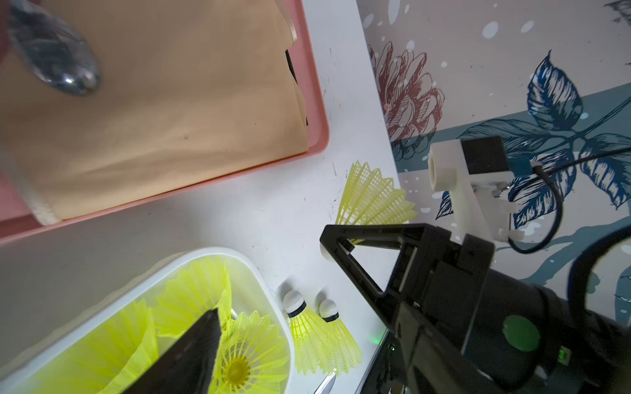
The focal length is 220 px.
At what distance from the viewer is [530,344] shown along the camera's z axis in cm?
11.5

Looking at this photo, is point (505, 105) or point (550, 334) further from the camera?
point (505, 105)

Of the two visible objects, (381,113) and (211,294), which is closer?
(211,294)

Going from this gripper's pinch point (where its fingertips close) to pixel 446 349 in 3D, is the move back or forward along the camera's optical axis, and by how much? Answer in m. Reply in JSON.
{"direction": "back", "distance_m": 0.025}

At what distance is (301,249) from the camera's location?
30.9 cm

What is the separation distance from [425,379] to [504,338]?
0.073 meters

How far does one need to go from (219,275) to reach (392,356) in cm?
40.9

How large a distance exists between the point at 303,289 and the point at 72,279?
229 millimetres

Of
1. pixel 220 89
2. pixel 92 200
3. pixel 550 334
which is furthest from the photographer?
pixel 220 89

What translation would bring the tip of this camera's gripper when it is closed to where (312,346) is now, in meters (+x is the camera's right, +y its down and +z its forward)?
(0.000, 0.122, 0.169)

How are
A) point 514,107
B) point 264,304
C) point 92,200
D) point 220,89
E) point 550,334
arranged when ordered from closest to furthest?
point 550,334 < point 92,200 < point 264,304 < point 220,89 < point 514,107

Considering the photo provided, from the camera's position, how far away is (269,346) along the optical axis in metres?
0.205

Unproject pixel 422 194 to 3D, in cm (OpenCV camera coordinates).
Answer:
(30.6, 0.5, 61.6)

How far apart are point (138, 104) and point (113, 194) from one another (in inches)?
2.81

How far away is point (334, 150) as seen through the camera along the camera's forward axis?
1.231ft

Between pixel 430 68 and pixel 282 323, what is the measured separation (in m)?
0.550

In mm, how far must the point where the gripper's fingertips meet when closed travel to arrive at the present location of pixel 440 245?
91

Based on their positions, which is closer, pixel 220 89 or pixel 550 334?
pixel 550 334

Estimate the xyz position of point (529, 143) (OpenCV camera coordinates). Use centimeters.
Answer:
(42.8, -9.0, 43.4)

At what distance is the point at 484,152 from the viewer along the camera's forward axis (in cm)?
15.1

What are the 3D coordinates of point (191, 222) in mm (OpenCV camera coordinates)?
(-117, 27, 214)

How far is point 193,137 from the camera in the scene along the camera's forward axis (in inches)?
8.31

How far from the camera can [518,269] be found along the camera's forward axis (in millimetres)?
539

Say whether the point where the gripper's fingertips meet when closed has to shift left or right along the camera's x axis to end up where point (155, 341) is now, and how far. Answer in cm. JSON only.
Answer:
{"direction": "left", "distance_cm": 10.8}

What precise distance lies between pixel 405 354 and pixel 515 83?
0.532 m

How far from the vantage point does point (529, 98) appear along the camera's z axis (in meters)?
0.408

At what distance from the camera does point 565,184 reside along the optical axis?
1.393 feet
